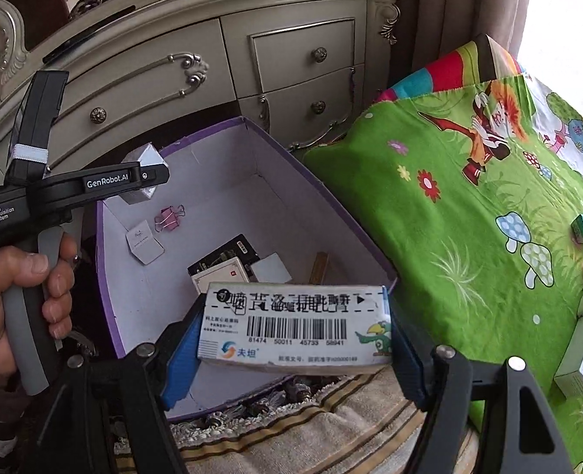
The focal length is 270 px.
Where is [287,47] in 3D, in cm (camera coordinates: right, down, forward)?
(-0.8, -29.8, 34.5)

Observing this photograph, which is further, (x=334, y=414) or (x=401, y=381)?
(x=334, y=414)

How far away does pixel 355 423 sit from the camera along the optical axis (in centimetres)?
13.2

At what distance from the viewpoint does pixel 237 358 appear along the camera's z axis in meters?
0.088

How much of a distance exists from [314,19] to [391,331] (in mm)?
449

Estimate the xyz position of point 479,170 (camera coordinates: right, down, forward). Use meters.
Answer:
(0.234, -0.080, 0.265)

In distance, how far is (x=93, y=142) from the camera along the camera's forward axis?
1.089ft

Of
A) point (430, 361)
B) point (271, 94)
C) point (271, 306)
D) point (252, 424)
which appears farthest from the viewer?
point (271, 94)

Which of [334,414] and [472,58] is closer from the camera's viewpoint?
[334,414]

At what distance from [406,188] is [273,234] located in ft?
0.651

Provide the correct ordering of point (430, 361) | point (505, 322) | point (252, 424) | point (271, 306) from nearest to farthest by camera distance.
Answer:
point (430, 361) < point (271, 306) < point (252, 424) < point (505, 322)

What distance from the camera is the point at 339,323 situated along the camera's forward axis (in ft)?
0.308

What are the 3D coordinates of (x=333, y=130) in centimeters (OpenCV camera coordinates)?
(9.1, -23.1, 54.2)

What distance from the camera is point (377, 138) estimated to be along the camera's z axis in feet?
0.837

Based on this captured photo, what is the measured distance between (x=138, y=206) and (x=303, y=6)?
1.306 ft

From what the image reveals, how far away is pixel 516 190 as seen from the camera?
0.245 metres

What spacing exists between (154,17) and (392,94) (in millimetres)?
326

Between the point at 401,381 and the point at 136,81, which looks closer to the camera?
the point at 401,381

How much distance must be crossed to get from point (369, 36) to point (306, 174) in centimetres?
37.5

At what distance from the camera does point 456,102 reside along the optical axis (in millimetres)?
298

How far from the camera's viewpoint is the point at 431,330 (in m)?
0.171

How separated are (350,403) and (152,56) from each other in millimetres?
461

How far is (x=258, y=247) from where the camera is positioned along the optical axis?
0.360m
